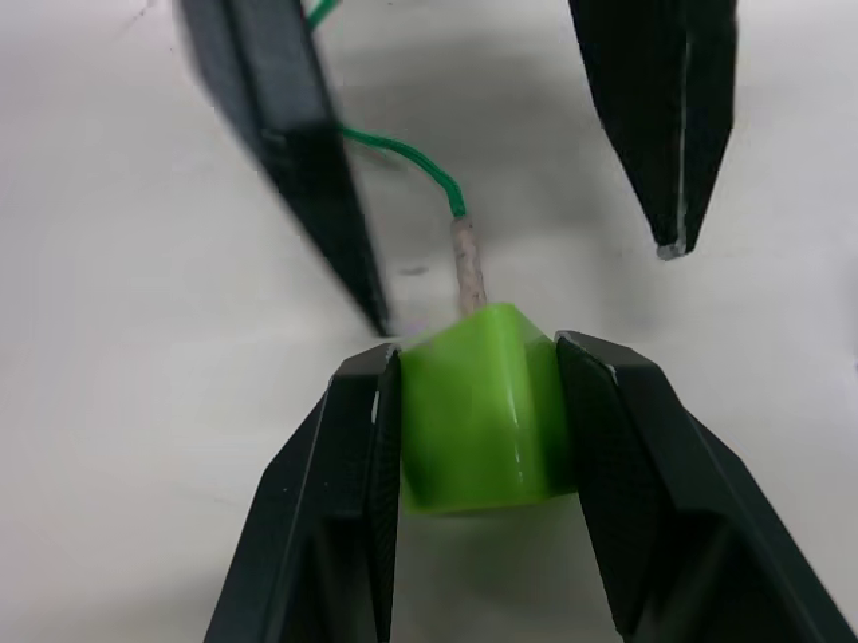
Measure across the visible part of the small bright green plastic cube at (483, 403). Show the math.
Actual span ≈ 3.0 cm
Edges: (478, 312), (489, 507)
Apparent span = √((489 - 478)² + (507 - 312)²) = 195 px
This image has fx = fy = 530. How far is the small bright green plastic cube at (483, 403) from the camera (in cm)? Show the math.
Distance from the camera = focal length · actual span / apparent span = 530 · 3.0 / 195 = 8.2 cm
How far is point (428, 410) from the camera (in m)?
0.087
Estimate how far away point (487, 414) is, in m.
0.080
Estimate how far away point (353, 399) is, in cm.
7.3
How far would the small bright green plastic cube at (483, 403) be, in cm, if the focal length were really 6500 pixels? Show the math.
Distance from the camera = focal length · actual span / apparent span = 6500 · 3.0 / 195 = 100.0 cm
